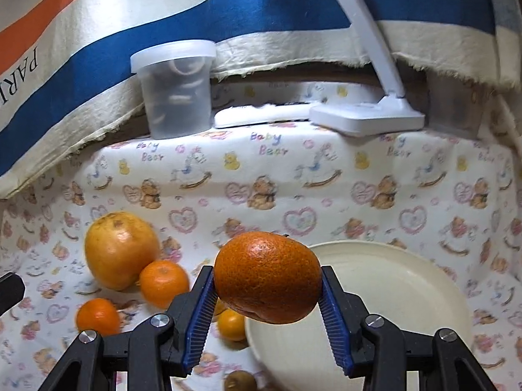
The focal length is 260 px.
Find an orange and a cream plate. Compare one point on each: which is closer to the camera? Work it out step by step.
Orange: at (268, 277), depth ≈ 9.3 cm
Cream plate: at (397, 284), depth ≈ 22.5 cm
Depths: 9.3 < 22.5
Closer: orange
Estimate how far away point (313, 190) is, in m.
0.260
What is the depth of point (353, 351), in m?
0.065
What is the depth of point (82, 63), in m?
0.200
